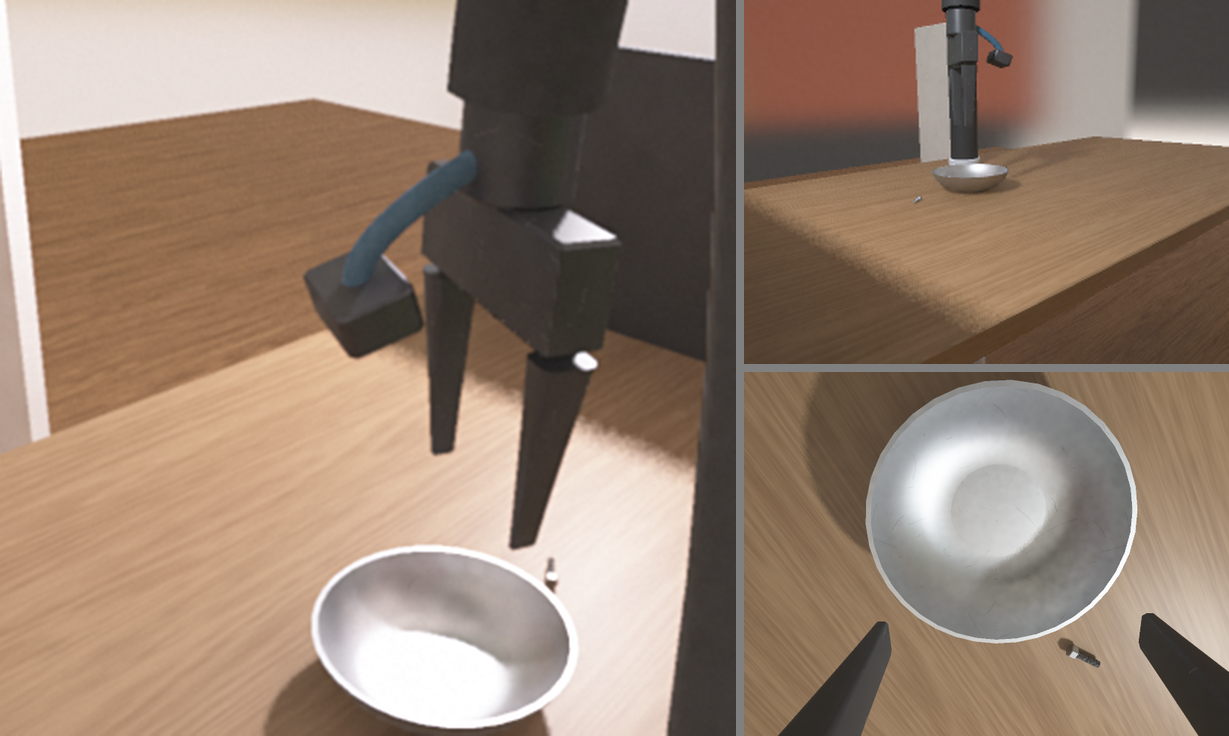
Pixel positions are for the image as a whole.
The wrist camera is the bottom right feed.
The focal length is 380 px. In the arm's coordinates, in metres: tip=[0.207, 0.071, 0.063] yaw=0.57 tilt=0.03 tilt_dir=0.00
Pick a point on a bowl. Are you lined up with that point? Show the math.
Bowl: at (1001, 512)
Where the gripper would land: (994, 529)
Gap right in the picture ≈ 0.004 m
Gap up in the picture ≈ 0.013 m
Picture right, in the arm's axes = (cos(yaw), sin(yaw)) = (cos(0.57), sin(0.57)) = (0.842, 0.540)
Picture up, in the arm's axes = (-sin(yaw), cos(yaw)) = (-0.540, 0.842)
Move = gap right · picture right + gap up · picture up = 0.004 · (0.842, 0.540) + 0.013 · (-0.540, 0.842) = (-0.004, 0.013) m
Target = tip + move = (0.207, 0.071) + (-0.004, 0.013) = (0.203, 0.084) m
Distance to move = √((-0.004)² + 0.013²) = 0.014 m
Lined up (within 0.02 m)? 0.014 < 0.02, so yes
